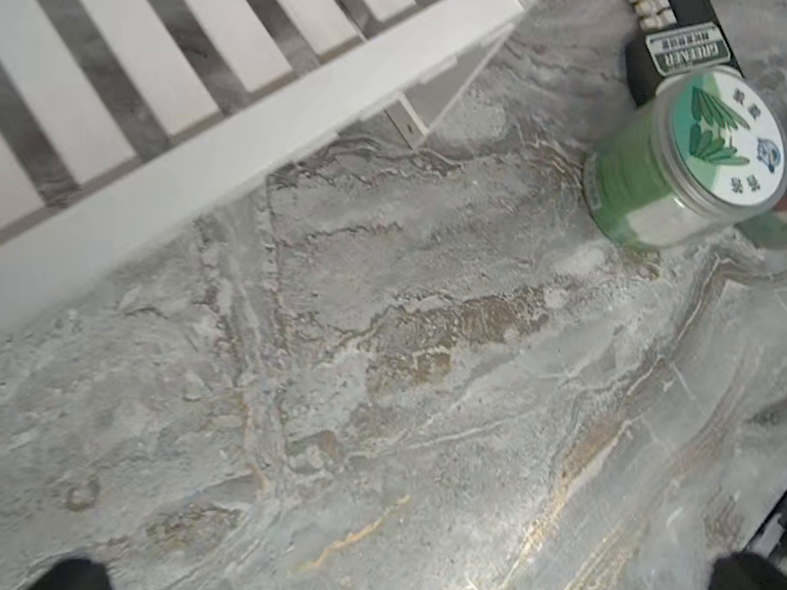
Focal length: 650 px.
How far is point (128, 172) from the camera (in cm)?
21.2
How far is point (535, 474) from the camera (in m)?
0.362
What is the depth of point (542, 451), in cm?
36.7
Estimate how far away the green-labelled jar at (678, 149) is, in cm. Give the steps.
True size ≈ 7.7 cm
Opposite edges: (660, 91), (705, 230)
Apparent size = √((705 − 660)² + (230 − 91)²) = 146 px
Depth = focal length × true size ÷ apparent size = 650 × 7.7 ÷ 146 = 34.3 cm
